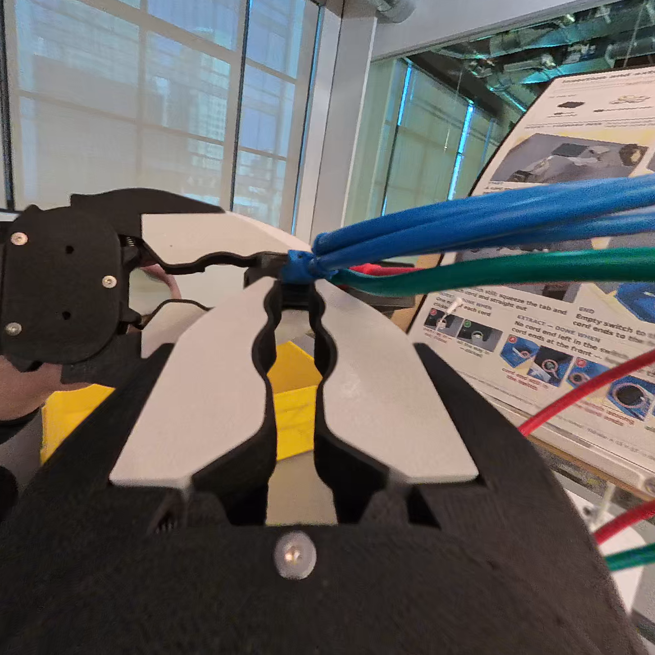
(1) Estimate the distance that separates the spot at (24, 361) and the spot at (285, 379). Measure in cm.
Solution: The distance of the spot at (24, 361) from the spot at (285, 379) is about 38.8 cm.
(2) What's the camera's distance to the spot at (340, 293)? Measure in cm.
Solution: Along the camera's viewing axis, the spot at (340, 293) is 11.7 cm out.
(3) In this picture, how far from the camera is the spot at (285, 379)? Measure in cm.
Solution: Measured from the camera, the spot at (285, 379) is 52.5 cm away.
